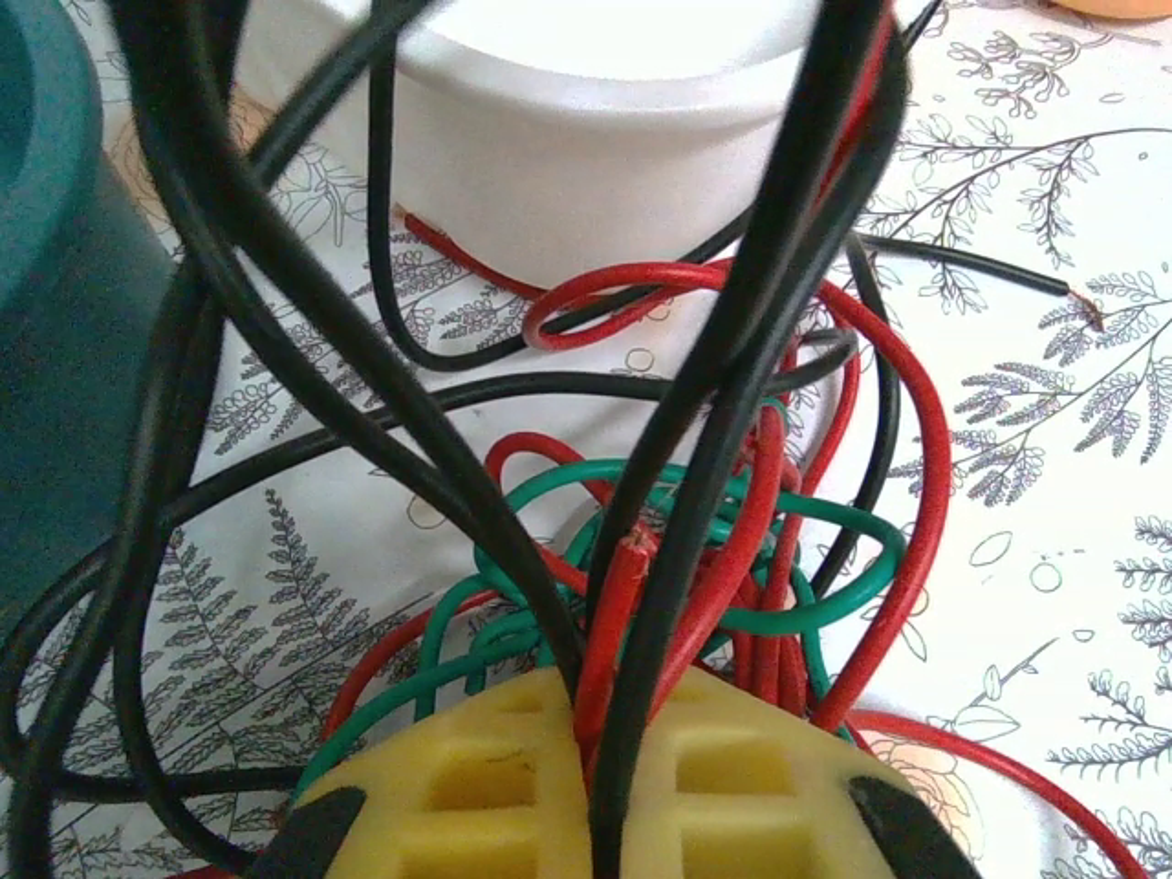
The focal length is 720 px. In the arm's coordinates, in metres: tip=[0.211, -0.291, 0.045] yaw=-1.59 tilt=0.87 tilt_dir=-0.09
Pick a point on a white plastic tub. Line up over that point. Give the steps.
White plastic tub: at (616, 90)
Where the gripper would land: (605, 701)
Offset right in the image ~ 0.000 m
Offset up in the image ~ 0.074 m
Image right, in the arm's axes = (cos(yaw), sin(yaw)) = (cos(-1.59), sin(-1.59)) = (-0.019, -1.000)
Image up, in the arm's axes = (-sin(yaw), cos(yaw)) = (1.000, -0.019)
Move = offset right * image right + offset up * image up = 0.000 * (-0.019, -1.000) + 0.074 * (1.000, -0.019) = (0.074, -0.001) m
Goal = tip + move = (0.211, -0.291) + (0.074, -0.001) = (0.285, -0.292) m
Length of the move = sqrt(0.074**2 + (-0.001)**2) = 0.074 m
Lined up to begin with (within 0.02 m)? 0.074 >= 0.02, so no
